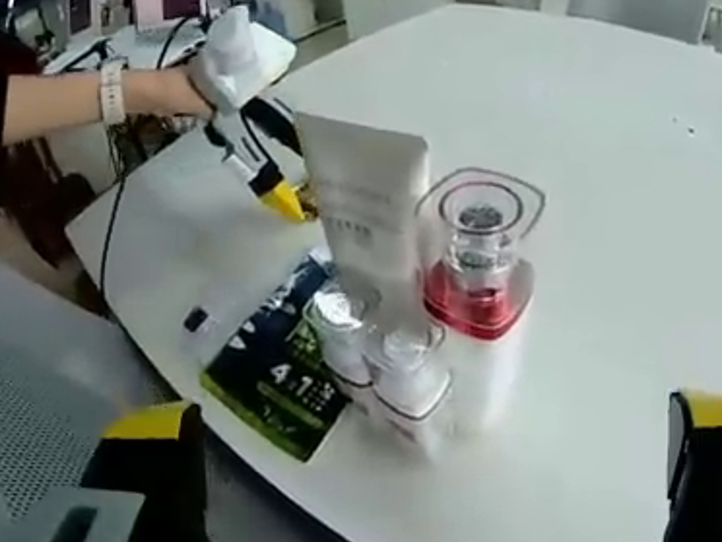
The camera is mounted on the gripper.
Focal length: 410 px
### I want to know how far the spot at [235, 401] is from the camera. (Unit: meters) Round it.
Roughly 0.28 m from the viewpoint.

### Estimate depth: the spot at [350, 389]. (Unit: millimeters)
About 193 mm from the camera.

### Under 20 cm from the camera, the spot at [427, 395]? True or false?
true

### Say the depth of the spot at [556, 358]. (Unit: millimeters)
Estimated at 252 mm.

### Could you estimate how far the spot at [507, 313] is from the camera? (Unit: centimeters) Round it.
I'd say 14 cm.

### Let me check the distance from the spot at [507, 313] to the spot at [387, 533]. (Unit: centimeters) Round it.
~15 cm

